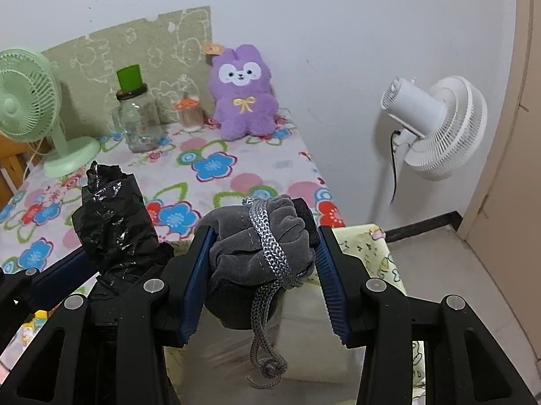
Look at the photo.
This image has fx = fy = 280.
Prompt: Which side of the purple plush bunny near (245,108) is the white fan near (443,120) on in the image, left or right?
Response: Right.

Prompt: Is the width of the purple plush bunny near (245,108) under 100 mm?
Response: Nope.

